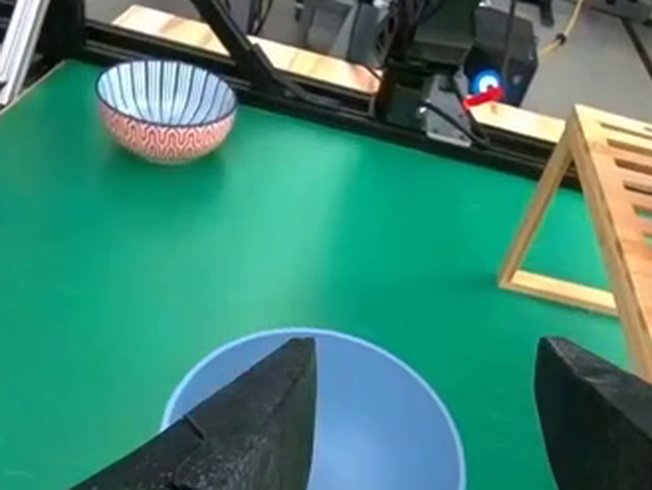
For pixel (256, 221) versus pixel (215, 451), closer to the camera is pixel (215, 451).
Of pixel (82, 12) and pixel (581, 143), the one nearer the lens is pixel (581, 143).
Of pixel (587, 48) and pixel (38, 213), nearest the camera position is pixel (38, 213).
The segment joining pixel (242, 441) and pixel (82, 12) has a length of seventy-five centimetres.
Seen from the camera, pixel (242, 441) lies at a depth of seven centimetres.
Straight-line distance, pixel (587, 48) to pixel (256, 221): three hundred eighty-six centimetres.
